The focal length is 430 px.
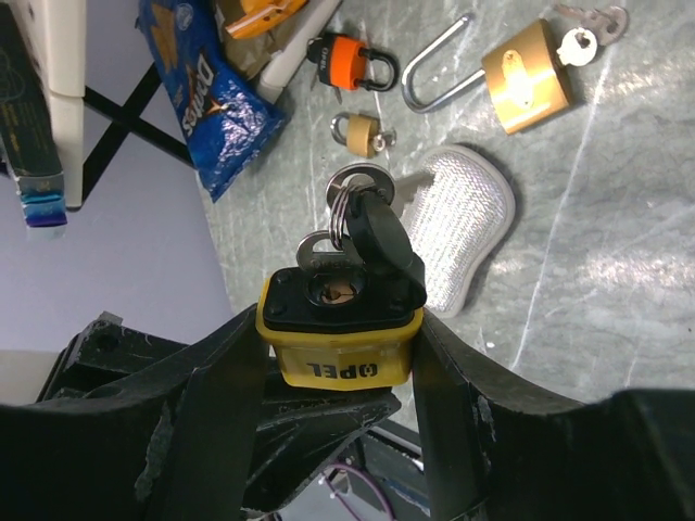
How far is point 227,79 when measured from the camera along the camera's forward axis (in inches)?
18.53

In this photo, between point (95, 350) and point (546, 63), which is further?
point (546, 63)

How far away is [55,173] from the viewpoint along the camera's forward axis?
16.23 inches

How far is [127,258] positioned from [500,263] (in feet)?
2.159

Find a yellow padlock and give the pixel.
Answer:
(339,353)

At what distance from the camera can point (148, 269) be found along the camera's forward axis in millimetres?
771

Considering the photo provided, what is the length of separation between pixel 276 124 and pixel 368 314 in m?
0.418

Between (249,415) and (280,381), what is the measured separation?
2.03 inches

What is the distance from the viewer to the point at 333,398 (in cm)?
16.1

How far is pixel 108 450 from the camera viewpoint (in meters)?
0.052

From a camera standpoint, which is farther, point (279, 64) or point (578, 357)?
point (279, 64)

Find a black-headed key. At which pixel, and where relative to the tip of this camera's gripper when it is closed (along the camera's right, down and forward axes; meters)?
(380,233), offset (0.012, -0.025, -0.028)

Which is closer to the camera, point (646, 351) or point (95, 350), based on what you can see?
point (95, 350)

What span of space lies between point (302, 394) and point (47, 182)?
406 mm

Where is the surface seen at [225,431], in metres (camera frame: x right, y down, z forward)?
(-0.027, 0.036, 0.089)

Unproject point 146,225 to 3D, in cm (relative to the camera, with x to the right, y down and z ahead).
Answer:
(-37.7, -6.0, 76.6)

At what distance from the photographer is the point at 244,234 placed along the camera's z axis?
2.263 feet

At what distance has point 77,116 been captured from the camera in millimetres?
381

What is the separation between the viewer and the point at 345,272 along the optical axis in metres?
0.129

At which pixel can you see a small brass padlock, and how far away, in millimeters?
(362,135), 402 millimeters

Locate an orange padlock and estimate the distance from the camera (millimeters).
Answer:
(345,63), 380 millimeters
